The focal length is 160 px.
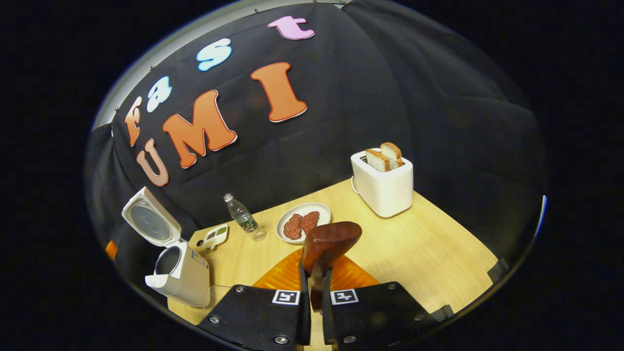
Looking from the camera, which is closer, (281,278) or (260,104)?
(281,278)

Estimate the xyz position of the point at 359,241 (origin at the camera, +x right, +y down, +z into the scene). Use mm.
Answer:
(122, 189, 374)

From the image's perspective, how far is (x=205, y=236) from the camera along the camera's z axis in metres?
0.617

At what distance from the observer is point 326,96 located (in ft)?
1.830

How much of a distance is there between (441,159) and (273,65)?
0.853 meters

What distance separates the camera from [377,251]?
1.055 ft

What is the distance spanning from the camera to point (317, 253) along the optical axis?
0.081m

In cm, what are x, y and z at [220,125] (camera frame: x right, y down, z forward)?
(-39.5, -25.8, 53.6)

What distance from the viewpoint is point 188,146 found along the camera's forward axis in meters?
0.538

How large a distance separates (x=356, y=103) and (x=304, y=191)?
0.514 meters

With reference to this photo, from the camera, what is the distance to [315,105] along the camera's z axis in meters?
0.571

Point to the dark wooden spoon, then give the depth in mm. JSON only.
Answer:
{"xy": [331, 240], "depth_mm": 78}

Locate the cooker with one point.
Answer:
[181,267]

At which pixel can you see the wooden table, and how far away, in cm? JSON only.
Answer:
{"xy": [419, 244], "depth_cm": 28.1}

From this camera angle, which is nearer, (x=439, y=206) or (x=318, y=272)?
(x=318, y=272)

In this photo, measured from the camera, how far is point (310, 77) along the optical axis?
51.1cm

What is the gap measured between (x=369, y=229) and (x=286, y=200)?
45.3cm

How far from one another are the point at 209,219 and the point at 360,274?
911mm

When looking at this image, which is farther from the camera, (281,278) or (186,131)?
(186,131)

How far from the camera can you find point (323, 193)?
670mm
